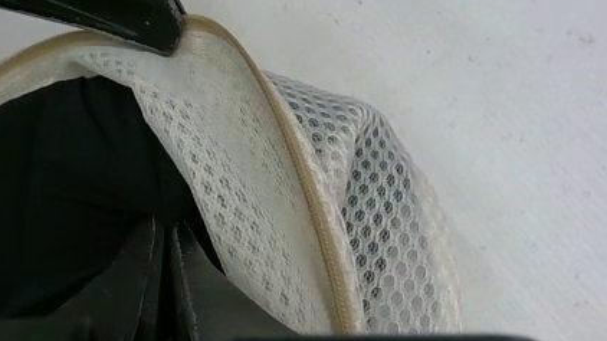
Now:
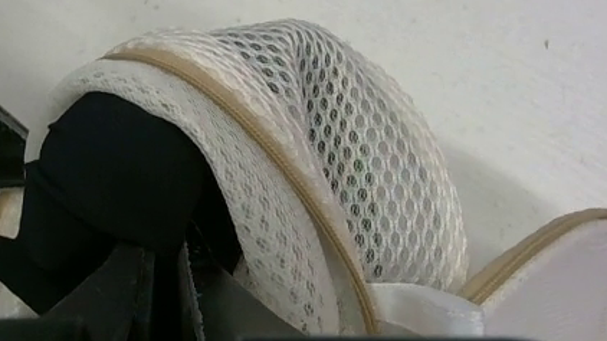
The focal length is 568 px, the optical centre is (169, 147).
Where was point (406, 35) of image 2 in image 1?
[536, 71]
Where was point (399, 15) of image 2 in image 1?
[535, 47]
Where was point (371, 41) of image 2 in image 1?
[497, 66]
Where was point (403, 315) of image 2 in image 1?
out of view
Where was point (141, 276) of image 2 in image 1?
on the gripper
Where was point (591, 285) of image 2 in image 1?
out of view
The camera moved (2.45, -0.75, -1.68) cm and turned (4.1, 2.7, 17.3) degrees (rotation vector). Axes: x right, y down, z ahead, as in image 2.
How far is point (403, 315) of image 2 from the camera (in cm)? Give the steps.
Same point in image 1: out of view, so can't triangulate
Depth by eye ≈ 14.3 cm
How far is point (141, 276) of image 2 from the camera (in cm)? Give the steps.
Same point in image 1: it moves with the camera, so can't triangulate
Depth by eye ≈ 10.1 cm
